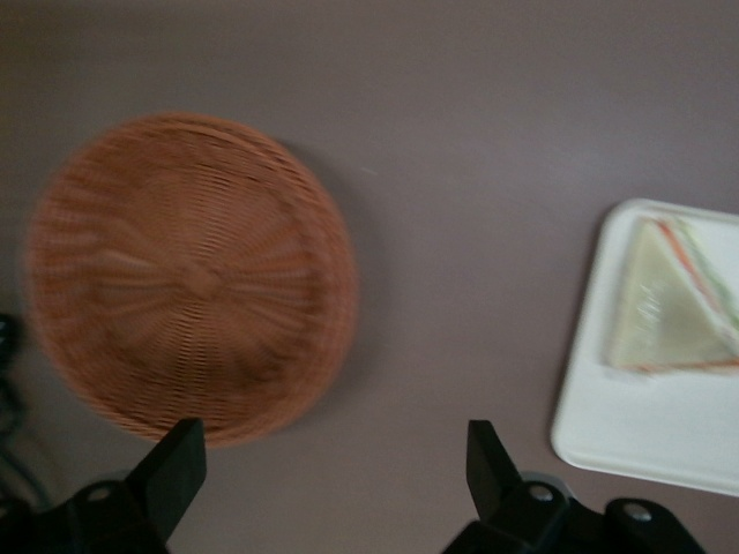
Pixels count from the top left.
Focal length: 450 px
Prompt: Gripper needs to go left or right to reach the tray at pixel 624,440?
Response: Right.

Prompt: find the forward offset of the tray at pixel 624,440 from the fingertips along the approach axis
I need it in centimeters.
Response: Around 25.6cm forward.

